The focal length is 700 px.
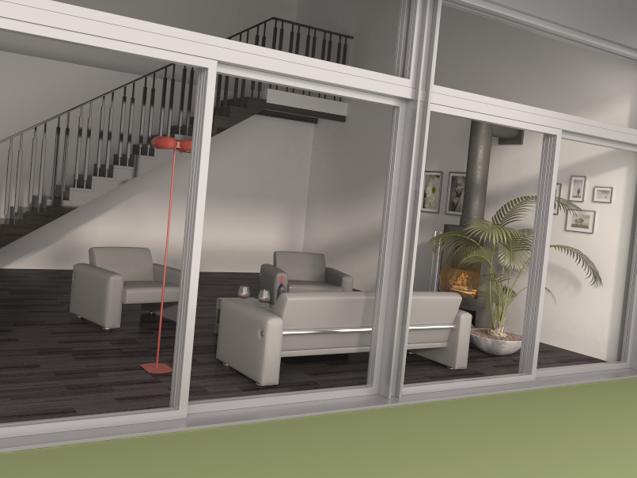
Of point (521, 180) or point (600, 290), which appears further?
point (521, 180)

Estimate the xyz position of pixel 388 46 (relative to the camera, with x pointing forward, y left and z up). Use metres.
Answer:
(10.71, -1.09, 2.97)

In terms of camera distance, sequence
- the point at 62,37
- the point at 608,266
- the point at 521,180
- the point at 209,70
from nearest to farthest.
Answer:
the point at 62,37 < the point at 209,70 < the point at 608,266 < the point at 521,180

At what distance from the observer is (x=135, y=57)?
11.7m

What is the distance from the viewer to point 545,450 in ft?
14.4

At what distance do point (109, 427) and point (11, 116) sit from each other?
23.2ft

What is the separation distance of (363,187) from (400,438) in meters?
7.02

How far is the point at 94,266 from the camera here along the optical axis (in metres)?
7.03

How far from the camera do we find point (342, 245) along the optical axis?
11.6 m

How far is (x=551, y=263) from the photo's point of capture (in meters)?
7.97

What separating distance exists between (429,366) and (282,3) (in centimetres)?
876

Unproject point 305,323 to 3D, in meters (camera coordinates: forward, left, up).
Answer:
(5.41, 0.10, -0.65)

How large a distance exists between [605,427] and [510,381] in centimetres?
105

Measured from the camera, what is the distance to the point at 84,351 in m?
5.85

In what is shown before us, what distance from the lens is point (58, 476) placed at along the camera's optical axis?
3.47 m

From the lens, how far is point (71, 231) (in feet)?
34.3

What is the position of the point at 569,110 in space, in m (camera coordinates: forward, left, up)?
(7.83, -2.84, 1.46)

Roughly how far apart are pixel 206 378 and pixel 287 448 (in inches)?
57.5

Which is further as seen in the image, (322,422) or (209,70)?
(322,422)

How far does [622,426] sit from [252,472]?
9.45 ft

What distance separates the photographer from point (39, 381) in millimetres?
4955

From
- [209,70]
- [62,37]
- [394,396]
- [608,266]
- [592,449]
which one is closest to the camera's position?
[62,37]

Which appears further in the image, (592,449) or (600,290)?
(600,290)
